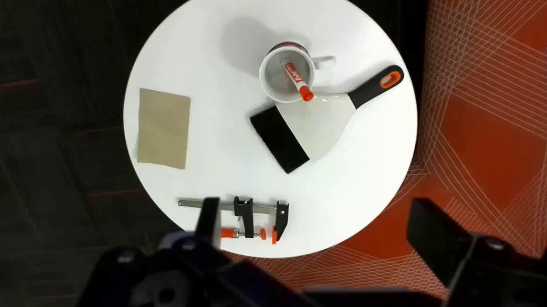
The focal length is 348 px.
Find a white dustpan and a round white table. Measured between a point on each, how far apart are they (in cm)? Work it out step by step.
White dustpan: pixel (321, 127), depth ≈ 69.0 cm
Round white table: pixel (226, 127), depth ≈ 71.8 cm
Offset in the image plane ≈ 19.0 cm
Depth offset = 71.8 − 69.0 = 2.8 cm
Distance = √(offset in the image plane² + depth offset²) = √(19.0² + 2.8²) = 19.2 cm
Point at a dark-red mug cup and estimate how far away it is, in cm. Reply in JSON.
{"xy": [276, 85], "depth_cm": 65.9}
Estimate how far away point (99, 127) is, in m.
1.461
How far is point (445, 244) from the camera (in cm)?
13.0
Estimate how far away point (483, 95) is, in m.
0.924
